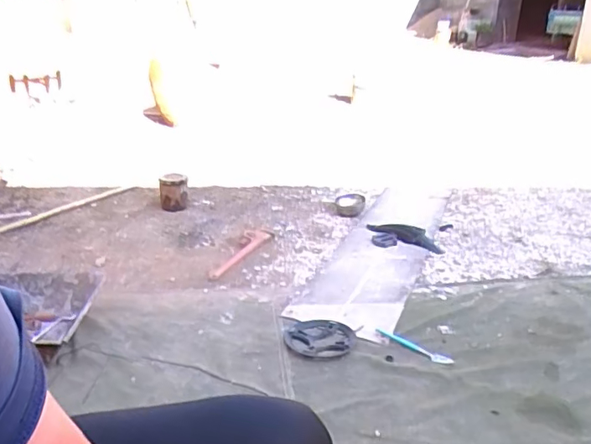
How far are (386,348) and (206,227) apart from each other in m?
0.975

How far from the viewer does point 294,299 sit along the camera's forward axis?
1.521m

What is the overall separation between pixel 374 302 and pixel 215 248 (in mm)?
663

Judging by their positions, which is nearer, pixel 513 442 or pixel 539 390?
pixel 513 442

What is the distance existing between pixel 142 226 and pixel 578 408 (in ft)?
5.019

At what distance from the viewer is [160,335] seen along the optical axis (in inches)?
52.62

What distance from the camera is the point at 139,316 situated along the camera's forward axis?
1.406 m

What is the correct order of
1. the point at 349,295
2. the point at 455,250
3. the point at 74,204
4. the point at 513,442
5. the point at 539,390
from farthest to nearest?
the point at 74,204 → the point at 455,250 → the point at 349,295 → the point at 539,390 → the point at 513,442

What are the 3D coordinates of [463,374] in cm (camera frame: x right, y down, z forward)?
(37.9, 34.3, 120.9)

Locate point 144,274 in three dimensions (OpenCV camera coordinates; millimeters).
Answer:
(-494, 173, 1733)

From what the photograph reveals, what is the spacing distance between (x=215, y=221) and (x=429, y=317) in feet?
3.194

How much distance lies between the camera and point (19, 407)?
22.5 cm

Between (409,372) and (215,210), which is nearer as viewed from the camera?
(409,372)

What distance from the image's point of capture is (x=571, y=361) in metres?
1.250

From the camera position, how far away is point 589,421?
1077 millimetres

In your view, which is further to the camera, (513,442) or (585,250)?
(585,250)

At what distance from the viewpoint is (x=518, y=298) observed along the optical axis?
4.908 feet

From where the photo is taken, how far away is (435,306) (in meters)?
1.460

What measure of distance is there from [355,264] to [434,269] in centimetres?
24.6

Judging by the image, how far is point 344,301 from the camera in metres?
1.481

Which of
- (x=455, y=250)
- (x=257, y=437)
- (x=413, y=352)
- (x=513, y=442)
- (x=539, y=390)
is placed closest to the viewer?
(x=257, y=437)

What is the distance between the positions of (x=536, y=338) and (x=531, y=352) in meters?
0.060

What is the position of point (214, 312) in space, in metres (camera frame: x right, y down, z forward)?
(-0.223, 0.248, 1.458)
